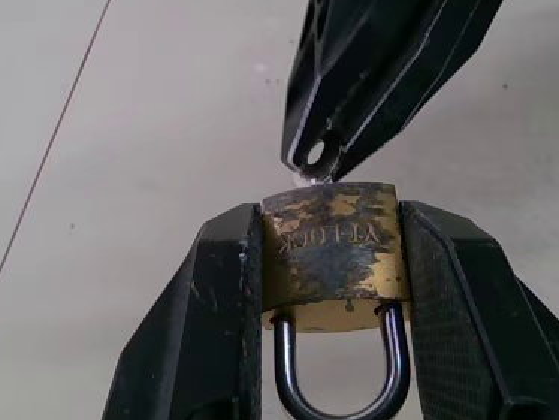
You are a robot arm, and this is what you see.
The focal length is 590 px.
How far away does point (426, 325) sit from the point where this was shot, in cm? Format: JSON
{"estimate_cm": 8}

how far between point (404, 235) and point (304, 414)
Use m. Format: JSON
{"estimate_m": 0.03}

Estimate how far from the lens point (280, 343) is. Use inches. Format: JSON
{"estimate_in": 4}

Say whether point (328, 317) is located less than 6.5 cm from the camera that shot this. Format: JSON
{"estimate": false}

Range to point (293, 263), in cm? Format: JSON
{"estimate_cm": 9}

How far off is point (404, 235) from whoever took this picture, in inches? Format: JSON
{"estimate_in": 4}

